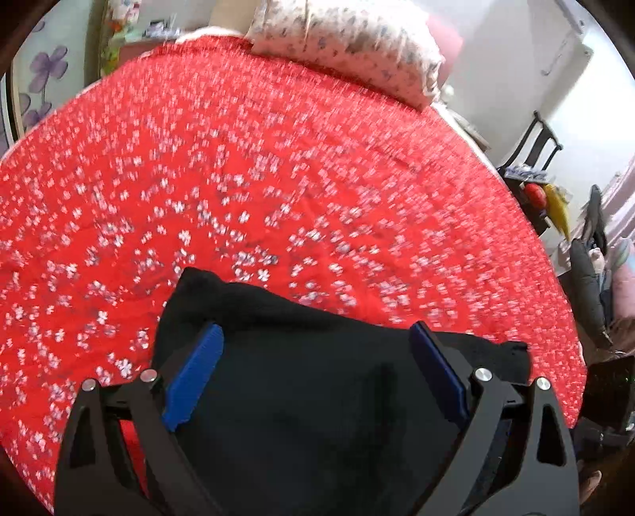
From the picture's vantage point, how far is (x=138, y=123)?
0.240 metres

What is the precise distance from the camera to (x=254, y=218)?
21.5 centimetres

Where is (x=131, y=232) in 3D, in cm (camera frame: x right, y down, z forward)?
(-15.8, -2.4, 16.4)

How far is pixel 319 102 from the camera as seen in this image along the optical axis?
1.514ft

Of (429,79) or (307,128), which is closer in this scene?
(307,128)

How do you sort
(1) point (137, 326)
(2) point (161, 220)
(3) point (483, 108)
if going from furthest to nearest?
(3) point (483, 108)
(2) point (161, 220)
(1) point (137, 326)

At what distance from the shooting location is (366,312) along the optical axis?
0.647 ft

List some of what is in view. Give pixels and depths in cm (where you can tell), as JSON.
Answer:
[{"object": "dark chair", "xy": [532, 159]}, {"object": "red flowered bedspread", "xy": [278, 167], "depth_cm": 27.2}, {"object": "flowered pillow", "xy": [349, 44]}]

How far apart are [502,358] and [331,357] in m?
0.167

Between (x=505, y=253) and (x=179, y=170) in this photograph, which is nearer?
(x=179, y=170)

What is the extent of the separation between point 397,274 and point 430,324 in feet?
0.200

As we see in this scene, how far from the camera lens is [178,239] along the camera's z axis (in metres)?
0.177

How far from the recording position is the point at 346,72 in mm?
654

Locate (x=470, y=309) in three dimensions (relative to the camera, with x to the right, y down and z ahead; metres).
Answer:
(0.187, 0.060, 0.249)

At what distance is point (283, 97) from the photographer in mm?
422

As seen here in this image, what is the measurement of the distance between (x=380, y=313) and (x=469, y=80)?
6.367ft

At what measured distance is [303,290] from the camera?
190 mm

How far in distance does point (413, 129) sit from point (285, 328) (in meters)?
0.668
